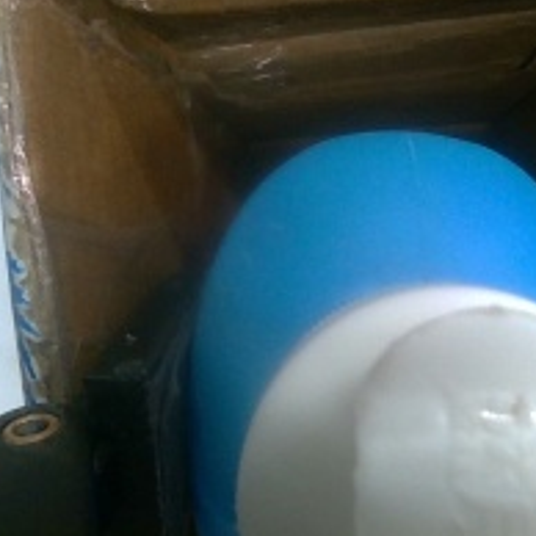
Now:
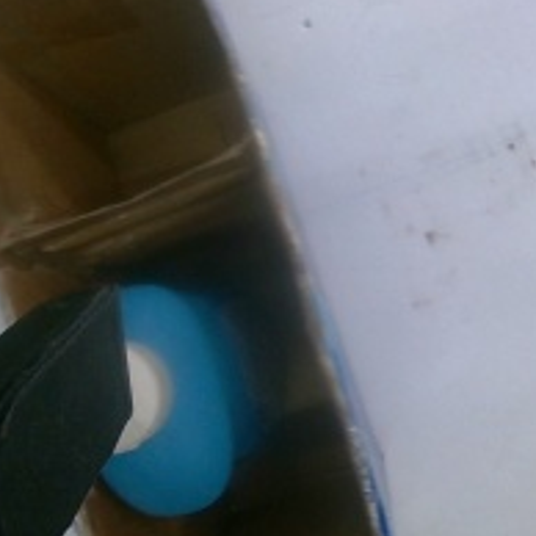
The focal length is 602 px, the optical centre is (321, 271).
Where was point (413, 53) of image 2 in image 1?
out of view
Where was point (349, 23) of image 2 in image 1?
out of view
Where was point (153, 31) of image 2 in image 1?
out of view
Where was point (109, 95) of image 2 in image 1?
out of view
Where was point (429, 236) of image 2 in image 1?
out of view
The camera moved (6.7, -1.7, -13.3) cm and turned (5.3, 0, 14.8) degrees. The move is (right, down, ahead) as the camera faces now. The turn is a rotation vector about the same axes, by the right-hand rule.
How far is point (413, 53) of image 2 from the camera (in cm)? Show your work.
In image 1: out of view, so can't triangulate
Estimated depth ≈ 37.7 cm
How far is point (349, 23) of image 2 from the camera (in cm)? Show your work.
In image 1: out of view, so can't triangulate
Estimated depth ≈ 37.9 cm
